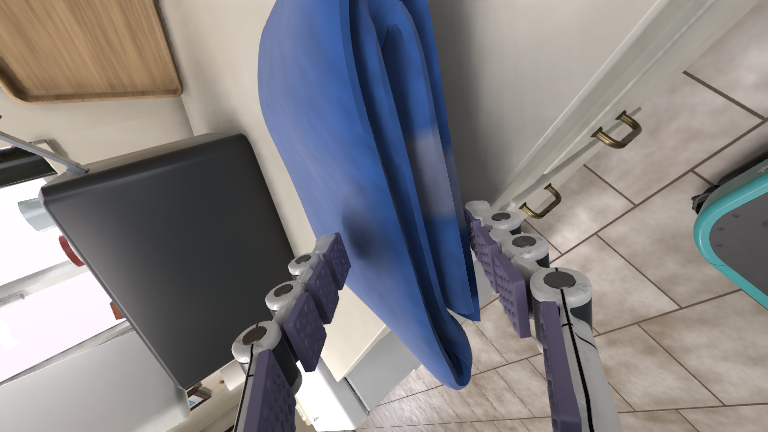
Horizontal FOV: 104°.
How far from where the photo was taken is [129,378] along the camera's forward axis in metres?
0.493

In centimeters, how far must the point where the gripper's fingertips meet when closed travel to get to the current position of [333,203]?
4.9

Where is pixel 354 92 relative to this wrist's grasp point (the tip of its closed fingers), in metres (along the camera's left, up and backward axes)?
(0.020, 0.060, 0.044)

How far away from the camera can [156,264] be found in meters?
0.386

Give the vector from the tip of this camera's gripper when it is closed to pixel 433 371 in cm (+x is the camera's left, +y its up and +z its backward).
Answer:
(-1.7, -6.7, -1.5)

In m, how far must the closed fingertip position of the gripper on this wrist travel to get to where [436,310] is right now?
0.033

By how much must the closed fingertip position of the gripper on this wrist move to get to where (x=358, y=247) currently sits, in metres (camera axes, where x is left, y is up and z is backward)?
(0.024, 0.000, -0.017)

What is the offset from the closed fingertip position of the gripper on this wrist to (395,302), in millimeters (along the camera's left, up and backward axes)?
(4, -25, 0)

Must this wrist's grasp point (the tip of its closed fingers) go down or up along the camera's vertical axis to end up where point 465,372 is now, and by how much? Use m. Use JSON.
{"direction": "down", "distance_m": 0.071}

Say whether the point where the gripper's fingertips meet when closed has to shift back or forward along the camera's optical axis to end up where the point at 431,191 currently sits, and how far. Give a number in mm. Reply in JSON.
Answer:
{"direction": "back", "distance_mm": 21}

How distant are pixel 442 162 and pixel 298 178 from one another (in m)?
0.123

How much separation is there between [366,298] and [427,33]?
147 mm

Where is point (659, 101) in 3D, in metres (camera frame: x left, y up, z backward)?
(-0.688, 0.286, -0.754)

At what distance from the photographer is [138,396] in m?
0.458

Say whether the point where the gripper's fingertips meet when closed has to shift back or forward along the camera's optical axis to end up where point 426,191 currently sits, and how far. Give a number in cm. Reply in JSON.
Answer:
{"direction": "back", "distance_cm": 1.9}

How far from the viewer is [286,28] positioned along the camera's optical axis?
0.412 feet

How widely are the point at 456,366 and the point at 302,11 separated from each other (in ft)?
0.613

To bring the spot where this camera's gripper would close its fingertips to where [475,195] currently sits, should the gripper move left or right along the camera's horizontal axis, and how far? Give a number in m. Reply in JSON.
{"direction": "right", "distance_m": 0.039}

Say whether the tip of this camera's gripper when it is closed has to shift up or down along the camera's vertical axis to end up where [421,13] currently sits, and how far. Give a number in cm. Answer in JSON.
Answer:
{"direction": "up", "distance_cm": 9.1}

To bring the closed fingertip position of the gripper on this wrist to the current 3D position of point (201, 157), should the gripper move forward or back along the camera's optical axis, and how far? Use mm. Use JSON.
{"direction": "forward", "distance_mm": 245}
